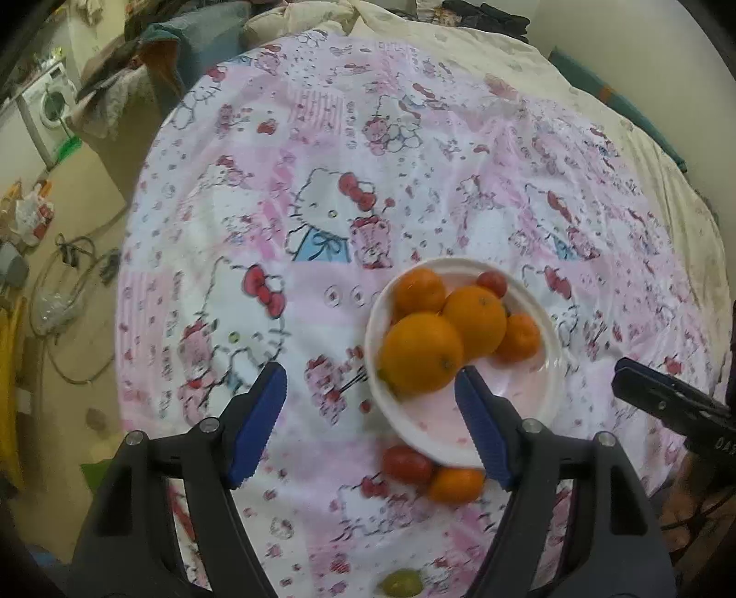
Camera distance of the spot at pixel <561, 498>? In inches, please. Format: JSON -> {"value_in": 7}
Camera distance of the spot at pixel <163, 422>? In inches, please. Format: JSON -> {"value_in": 7}
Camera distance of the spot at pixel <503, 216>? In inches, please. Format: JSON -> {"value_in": 13}
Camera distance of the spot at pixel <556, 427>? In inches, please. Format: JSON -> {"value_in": 9}
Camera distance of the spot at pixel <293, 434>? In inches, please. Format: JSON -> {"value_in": 7}
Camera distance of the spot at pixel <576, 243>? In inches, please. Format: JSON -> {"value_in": 13}
